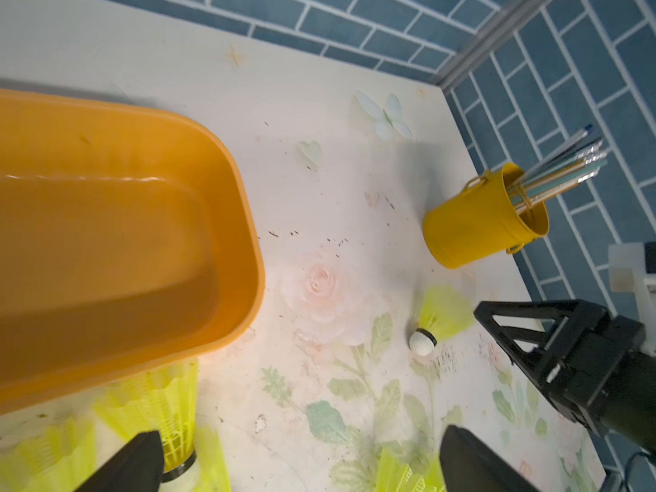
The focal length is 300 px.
From this vantage point, how far off is the surface at (208, 175), in m?
Answer: 0.265 m
Which one is more distant from the lens: the surface at (400, 76) or the surface at (125, 213)?
Answer: the surface at (400, 76)
what depth is the surface at (462, 421) at
I need it in m.
Answer: 0.377 m
Which of these two is further from the camera: the surface at (590, 91), the surface at (43, 225)?
Answer: the surface at (590, 91)
At what distance from the camera does the surface at (473, 407) appear, in m?
Answer: 0.397 m
how far between the surface at (462, 421) and the surface at (208, 175)
I need it in m.
Answer: 0.390 m
Determine the distance from the surface at (473, 407) to the surface at (590, 91). I need it in m.
Answer: 0.481 m
Say how far the surface at (125, 213) is from the surface at (43, 225). I need it in m.
Answer: 0.053 m
